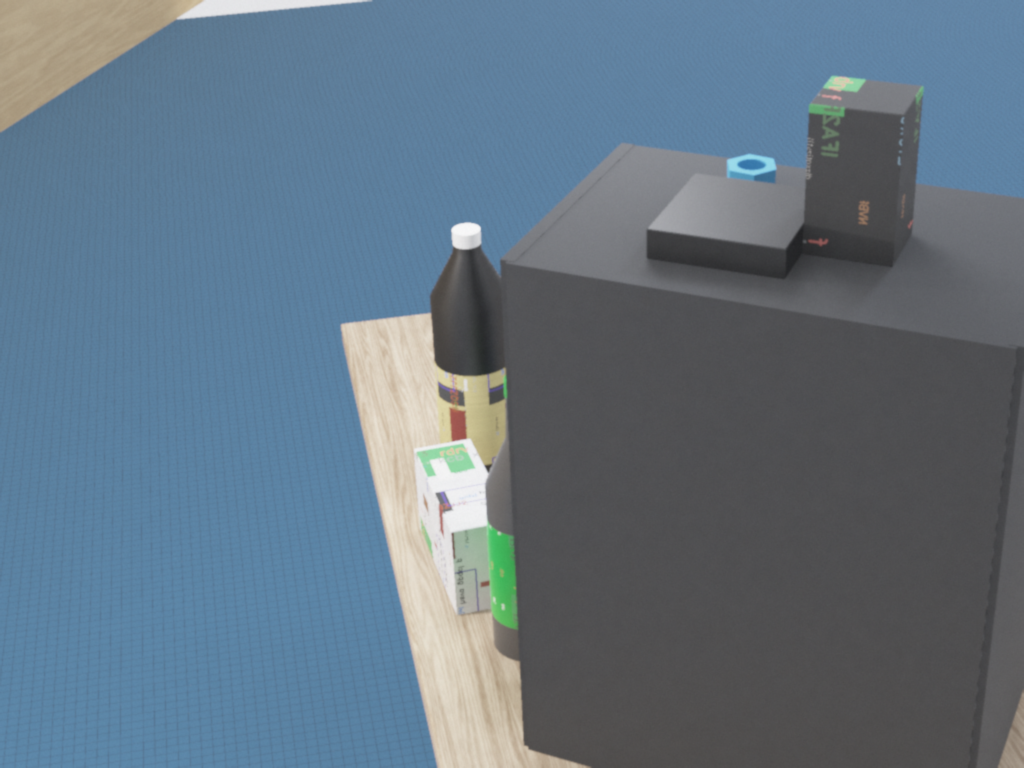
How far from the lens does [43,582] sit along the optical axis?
11.002 feet

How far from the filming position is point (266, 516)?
351.9cm

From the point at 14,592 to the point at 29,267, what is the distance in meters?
1.46

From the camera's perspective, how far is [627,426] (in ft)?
4.60

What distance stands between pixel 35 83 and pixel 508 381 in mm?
4497

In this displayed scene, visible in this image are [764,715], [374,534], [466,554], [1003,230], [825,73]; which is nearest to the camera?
[1003,230]

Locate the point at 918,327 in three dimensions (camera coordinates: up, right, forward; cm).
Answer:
(4.0, 29.1, 126.0)

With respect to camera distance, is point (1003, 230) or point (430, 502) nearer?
point (1003, 230)

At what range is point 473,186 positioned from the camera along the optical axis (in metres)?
4.92

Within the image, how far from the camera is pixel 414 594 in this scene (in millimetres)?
1841

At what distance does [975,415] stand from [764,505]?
0.632 ft

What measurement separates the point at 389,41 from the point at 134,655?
3.33m

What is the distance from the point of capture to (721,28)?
19.698 feet

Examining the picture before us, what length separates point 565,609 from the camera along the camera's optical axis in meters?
1.52

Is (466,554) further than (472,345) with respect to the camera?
No

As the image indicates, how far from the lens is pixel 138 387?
399.7cm

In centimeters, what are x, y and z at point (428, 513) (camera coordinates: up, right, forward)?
(-13.8, -8.9, 187.2)
